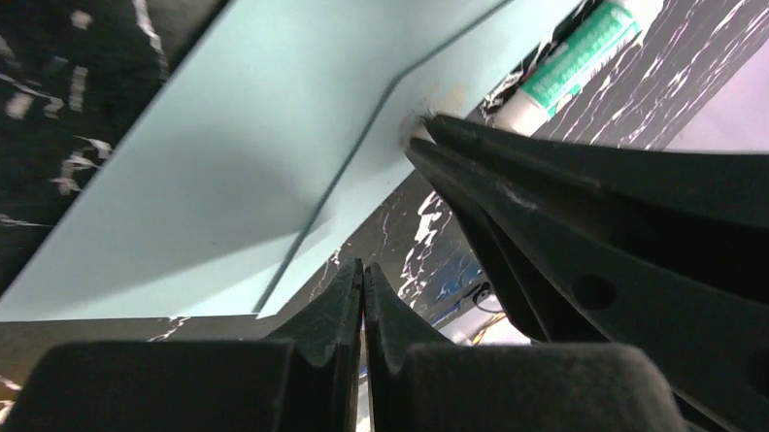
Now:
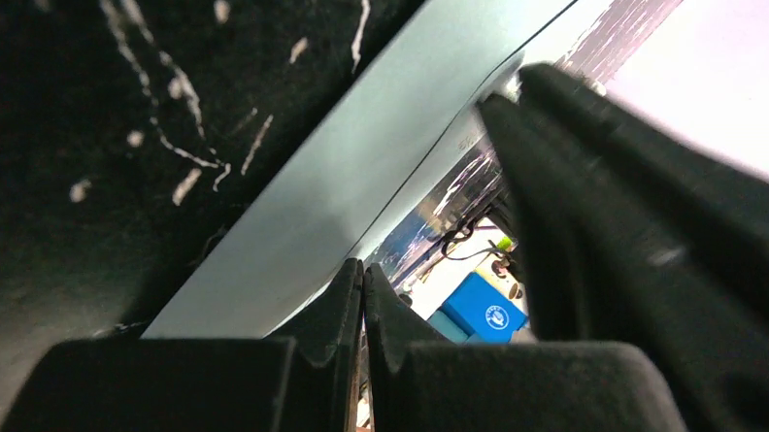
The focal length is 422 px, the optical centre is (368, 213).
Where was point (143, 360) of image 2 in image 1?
on the gripper
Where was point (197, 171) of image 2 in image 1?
[25, 96]
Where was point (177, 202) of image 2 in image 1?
[13, 117]
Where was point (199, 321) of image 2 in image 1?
[86, 245]
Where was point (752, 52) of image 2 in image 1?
out of view
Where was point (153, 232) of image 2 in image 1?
[4, 138]
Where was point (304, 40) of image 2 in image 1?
[84, 12]
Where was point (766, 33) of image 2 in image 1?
out of view
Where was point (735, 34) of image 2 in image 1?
out of view
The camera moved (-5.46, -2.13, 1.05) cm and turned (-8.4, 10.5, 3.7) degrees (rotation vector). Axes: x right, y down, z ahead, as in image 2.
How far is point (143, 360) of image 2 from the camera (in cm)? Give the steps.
Same point in image 1: it moves with the camera, so can't triangulate
Depth by eye ≈ 3.3 cm
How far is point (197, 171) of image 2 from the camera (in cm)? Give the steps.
Same point in image 1: (25, 96)
Lens distortion: small
Without the rotation = (25, 96) rotated by (8.4, -10.5, -3.7) degrees = (-167, 25)
Parallax in x = -167 - 197 = -364 px
Pixels from centre = -167 - 368 = -535 px
Depth = (focal length * move right - pixels from centre * move ahead) / parallax = (422 * (-5.46) - (-535) * 1.05) / (-364) = (-2304.12 - (-561.75)) / (-364) = -1742.37 / (-364) = 4.8 cm
